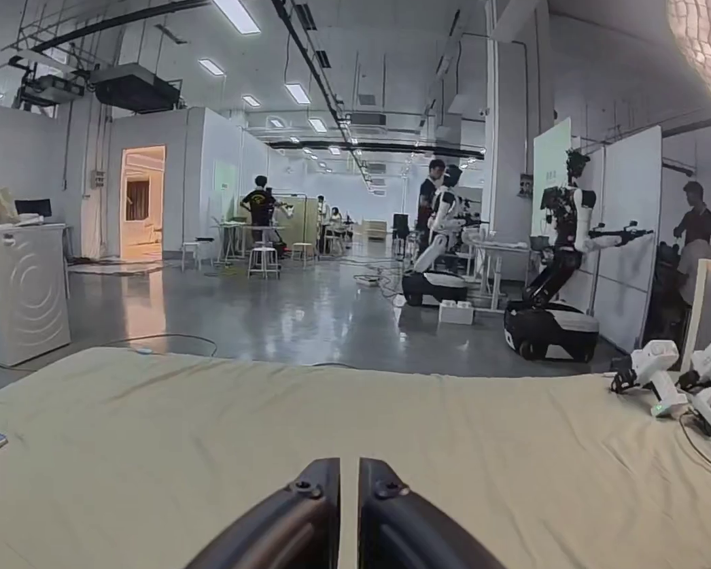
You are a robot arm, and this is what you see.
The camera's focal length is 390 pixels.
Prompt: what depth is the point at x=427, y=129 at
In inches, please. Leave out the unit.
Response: 284.5

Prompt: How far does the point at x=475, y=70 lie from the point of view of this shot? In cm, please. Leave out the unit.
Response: 613.5

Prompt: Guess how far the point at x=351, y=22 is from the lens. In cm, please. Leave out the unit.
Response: 599.4

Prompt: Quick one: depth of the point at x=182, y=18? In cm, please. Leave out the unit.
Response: 511.9

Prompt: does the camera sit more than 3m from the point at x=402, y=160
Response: Yep.

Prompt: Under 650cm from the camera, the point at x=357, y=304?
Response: Yep.

